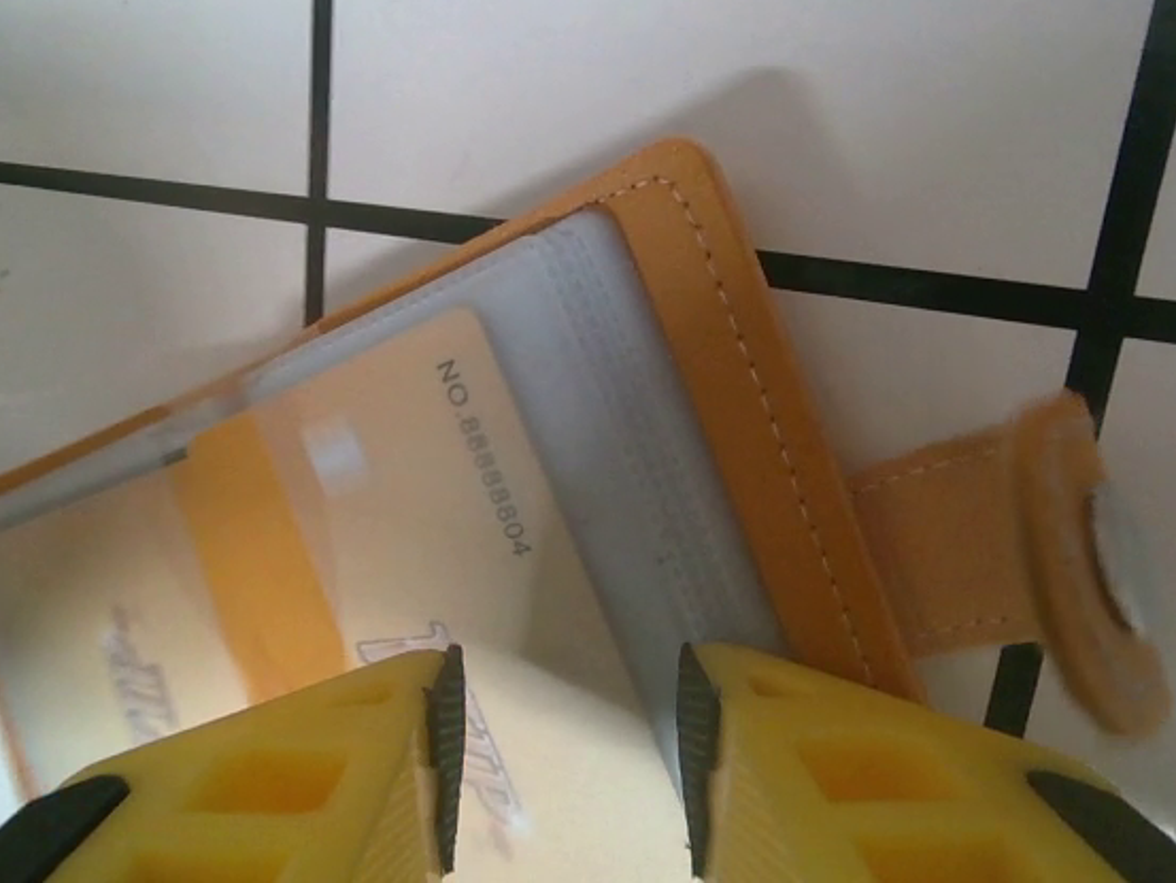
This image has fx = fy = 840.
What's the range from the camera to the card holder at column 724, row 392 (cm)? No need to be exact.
9
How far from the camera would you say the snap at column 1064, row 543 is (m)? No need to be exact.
0.08
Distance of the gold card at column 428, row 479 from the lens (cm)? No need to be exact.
10
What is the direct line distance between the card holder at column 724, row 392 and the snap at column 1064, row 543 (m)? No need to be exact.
0.04
